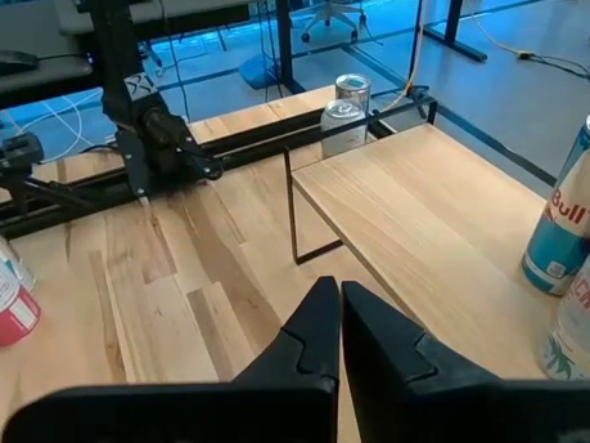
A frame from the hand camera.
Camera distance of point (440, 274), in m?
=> Roughly 0.342 metres from the viewpoint.
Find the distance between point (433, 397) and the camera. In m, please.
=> 0.050 metres from the camera.
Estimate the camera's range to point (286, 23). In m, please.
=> Roughly 2.600 metres from the viewpoint.
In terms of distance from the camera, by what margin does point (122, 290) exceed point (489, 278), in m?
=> Looks like 0.203 metres.
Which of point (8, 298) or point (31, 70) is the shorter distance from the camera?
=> Pretty sure it's point (8, 298).
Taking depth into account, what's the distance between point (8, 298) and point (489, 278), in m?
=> Somewhere around 0.485 metres.
